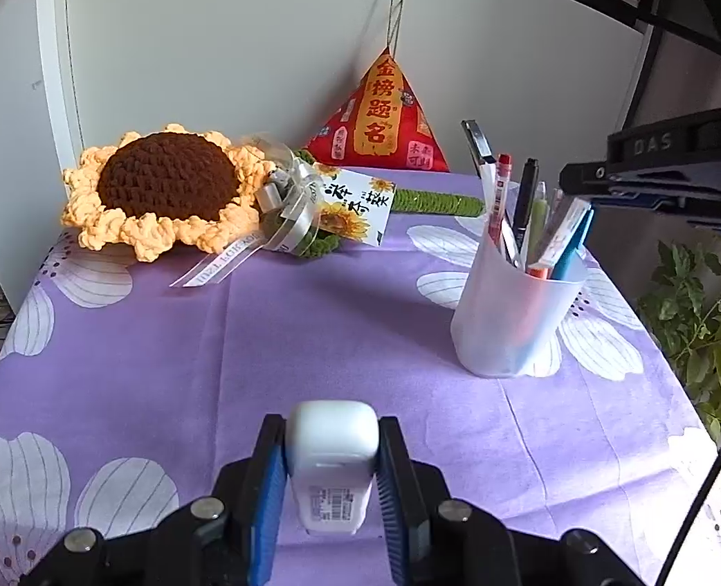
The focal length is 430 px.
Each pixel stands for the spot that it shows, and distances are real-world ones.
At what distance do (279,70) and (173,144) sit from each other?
337 millimetres

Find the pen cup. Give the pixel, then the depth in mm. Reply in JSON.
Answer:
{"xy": [515, 313], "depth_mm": 254}

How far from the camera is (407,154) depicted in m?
0.553

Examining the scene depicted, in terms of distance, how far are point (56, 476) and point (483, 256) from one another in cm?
29.7

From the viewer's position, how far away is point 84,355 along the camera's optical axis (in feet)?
0.832

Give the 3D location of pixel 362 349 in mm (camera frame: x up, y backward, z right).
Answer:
(-39, -299, 1)

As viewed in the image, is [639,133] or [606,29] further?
[606,29]

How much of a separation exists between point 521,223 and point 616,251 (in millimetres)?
793

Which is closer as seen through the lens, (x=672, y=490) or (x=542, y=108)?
(x=672, y=490)

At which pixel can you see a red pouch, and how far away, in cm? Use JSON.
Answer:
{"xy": [381, 120], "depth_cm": 54.9}

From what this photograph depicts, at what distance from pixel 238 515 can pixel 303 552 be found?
0.142 metres

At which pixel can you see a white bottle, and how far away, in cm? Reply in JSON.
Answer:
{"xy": [333, 465], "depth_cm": 10.5}

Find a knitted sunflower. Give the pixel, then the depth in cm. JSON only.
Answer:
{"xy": [165, 189], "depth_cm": 31.3}

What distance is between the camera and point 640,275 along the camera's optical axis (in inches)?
31.82

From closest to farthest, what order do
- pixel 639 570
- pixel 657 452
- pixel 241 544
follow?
pixel 241 544 < pixel 639 570 < pixel 657 452

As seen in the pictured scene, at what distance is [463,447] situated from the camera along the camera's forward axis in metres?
0.248

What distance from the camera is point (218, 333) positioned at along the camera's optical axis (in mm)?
289

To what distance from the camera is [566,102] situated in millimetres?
702

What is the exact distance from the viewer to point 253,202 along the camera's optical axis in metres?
0.373

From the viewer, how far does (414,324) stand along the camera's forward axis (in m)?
0.325

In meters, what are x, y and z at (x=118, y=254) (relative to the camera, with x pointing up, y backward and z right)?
(0.038, -0.337, -0.216)

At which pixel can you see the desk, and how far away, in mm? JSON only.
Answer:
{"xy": [169, 369], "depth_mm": 259}
